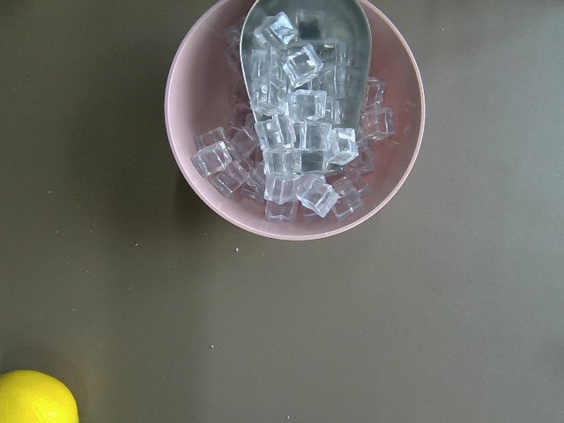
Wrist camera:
Prompt: Tell me the distance from the viewpoint to the surface at (x=31, y=386). Reply in plain English.
Response: Close to 35.6cm.

Prompt: What's the camera depth reading for the surface at (x=87, y=162)? Reply in plain English.
Response: I'd estimate 39.5cm.

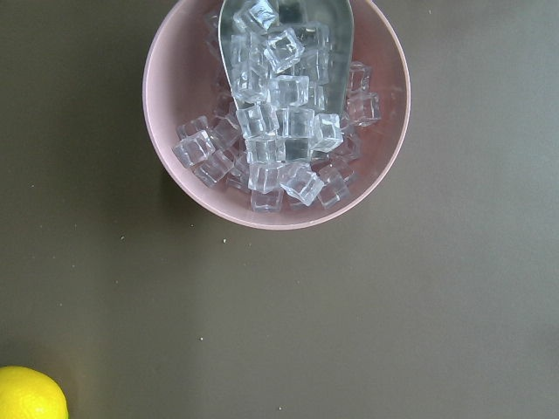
Prompt: Tell me the distance from the viewpoint to the surface at (x=467, y=92). Reply in plain English.
Response: Close to 40.4cm.

Prompt: What's the camera depth reading for the surface at (x=120, y=102)? Reply in plain English.
Response: I'd estimate 38.7cm.

